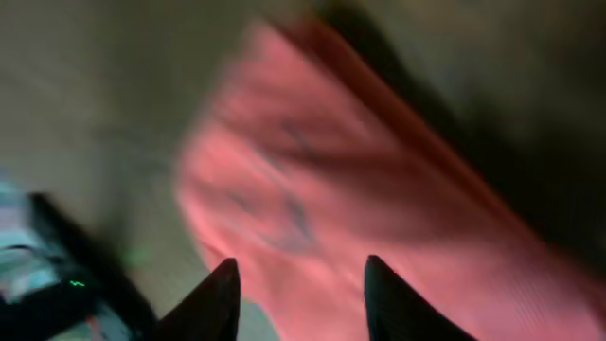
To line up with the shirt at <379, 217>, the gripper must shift right.
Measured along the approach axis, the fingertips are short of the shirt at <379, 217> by 4 inches.
